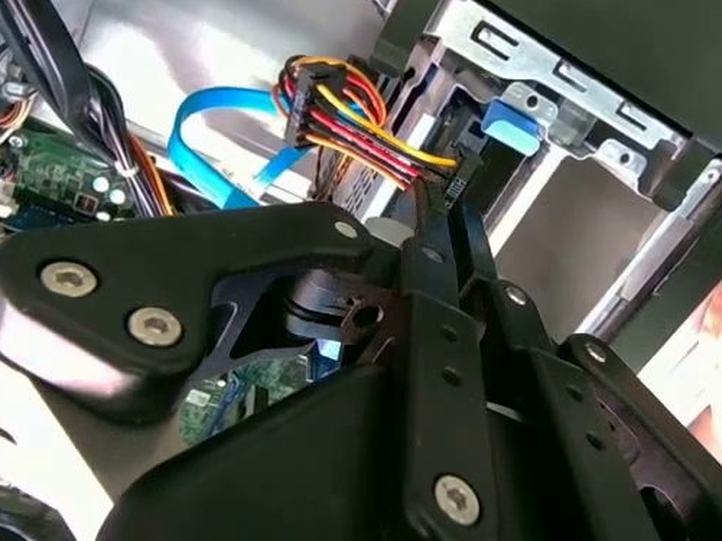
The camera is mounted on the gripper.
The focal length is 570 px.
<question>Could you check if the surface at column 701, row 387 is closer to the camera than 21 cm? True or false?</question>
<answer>False</answer>
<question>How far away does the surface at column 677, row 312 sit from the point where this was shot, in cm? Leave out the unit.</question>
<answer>17.7</answer>
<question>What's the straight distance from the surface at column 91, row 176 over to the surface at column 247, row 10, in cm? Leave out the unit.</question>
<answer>11.8</answer>
